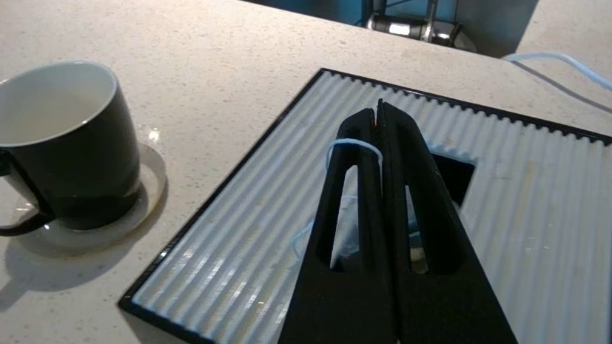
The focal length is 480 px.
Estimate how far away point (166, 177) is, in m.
0.382
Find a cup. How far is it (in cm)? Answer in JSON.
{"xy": [55, 149], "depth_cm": 28.1}
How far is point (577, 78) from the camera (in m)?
0.465
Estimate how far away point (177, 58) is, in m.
0.516
